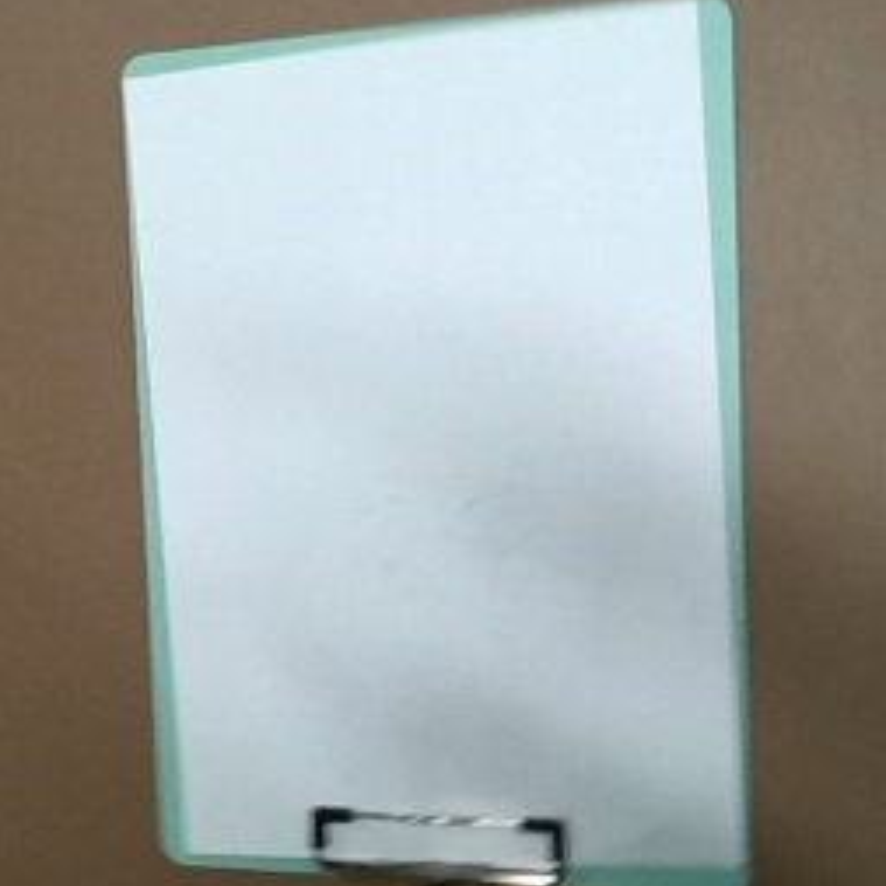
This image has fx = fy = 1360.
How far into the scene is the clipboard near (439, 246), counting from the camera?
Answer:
48.1 cm
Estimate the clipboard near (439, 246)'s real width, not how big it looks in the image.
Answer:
22.0 cm
